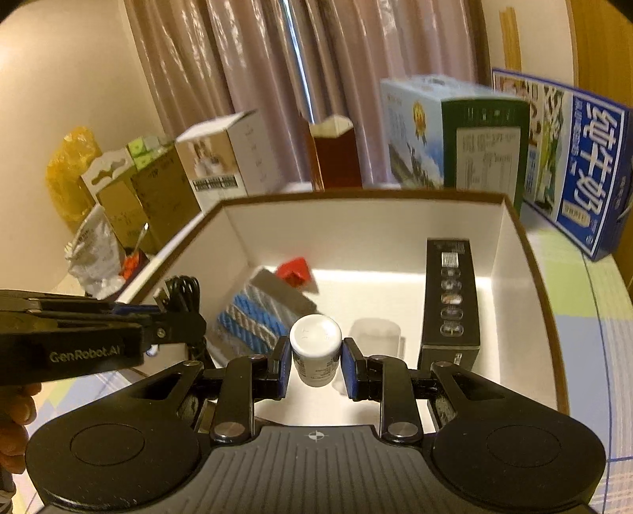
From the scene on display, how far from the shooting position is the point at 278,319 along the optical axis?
1.027ft

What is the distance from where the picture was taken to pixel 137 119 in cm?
143.5

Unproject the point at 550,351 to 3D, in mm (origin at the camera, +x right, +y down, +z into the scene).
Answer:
(139, 46, 130)

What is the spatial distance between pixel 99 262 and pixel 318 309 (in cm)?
104.8

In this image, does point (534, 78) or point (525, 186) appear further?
point (525, 186)

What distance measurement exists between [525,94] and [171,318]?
0.532 meters

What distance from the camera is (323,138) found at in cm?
40.2

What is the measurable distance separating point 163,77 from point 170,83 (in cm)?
7.0

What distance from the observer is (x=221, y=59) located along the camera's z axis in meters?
1.147

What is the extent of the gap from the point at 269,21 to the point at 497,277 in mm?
1393

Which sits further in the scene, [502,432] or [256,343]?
[256,343]

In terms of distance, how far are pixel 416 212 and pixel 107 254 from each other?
1.143 meters

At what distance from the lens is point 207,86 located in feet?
4.094

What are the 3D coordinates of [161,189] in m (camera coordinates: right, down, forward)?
(-0.647, -0.349, 1.076)

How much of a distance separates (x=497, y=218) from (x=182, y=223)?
125.6cm

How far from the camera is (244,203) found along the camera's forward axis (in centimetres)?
35.5

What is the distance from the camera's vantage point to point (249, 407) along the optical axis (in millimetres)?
67

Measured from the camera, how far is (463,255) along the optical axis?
9.67 inches

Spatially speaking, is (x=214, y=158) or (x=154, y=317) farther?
(x=214, y=158)

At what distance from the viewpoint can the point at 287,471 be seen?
0.045m

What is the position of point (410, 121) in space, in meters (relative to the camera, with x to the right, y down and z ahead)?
(0.131, -0.212, 0.357)

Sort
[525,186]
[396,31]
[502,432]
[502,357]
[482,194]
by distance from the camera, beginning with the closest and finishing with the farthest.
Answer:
1. [502,432]
2. [502,357]
3. [482,194]
4. [525,186]
5. [396,31]

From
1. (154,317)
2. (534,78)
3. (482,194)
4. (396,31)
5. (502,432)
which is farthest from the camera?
(396,31)
